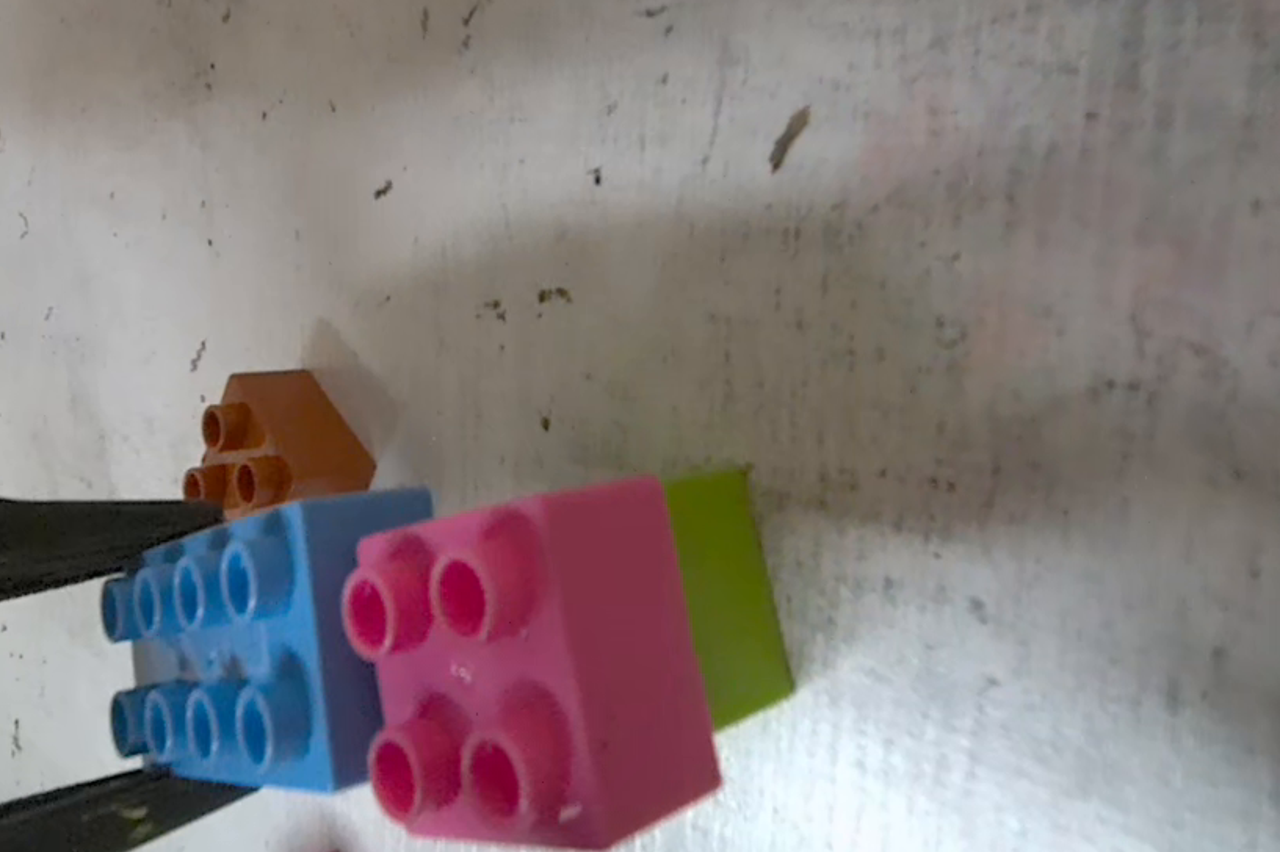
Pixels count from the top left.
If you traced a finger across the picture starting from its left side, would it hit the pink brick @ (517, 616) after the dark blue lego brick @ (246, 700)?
yes
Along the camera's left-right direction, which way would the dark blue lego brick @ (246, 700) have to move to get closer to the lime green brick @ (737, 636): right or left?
right
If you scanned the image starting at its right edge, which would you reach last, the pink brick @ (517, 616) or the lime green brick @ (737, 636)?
the pink brick
